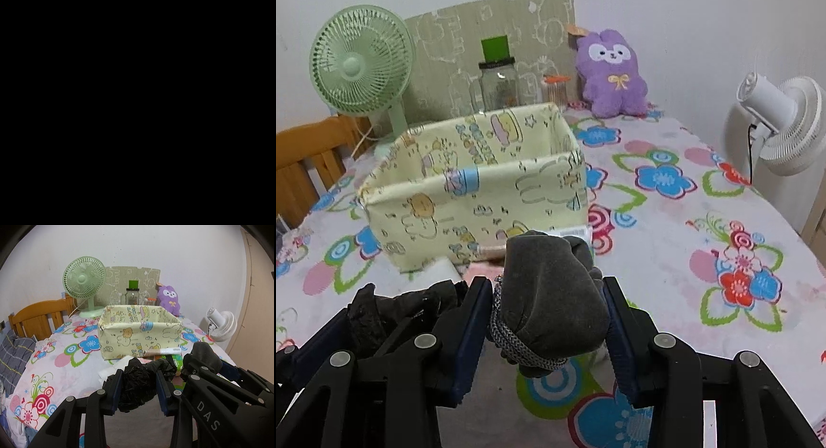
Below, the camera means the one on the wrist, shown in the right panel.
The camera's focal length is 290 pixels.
Work out how far point (633, 34) is from the purple plush bunny @ (611, 75). Report lengths in cm.
18.3 centimetres

Is the rolled grey sock @ (552, 303) nearer to the camera than the purple plush bunny @ (611, 75), or the other way round?
The rolled grey sock

For this image, determine the depth of point (628, 431). Report lengths in cm.
14.2 centimetres

Distance from camera to point (333, 259) minus distance to point (529, 359): what is it in cm?
19.8 centimetres

Report the depth value at point (651, 85). Report lengths in cm.
65.5 centimetres

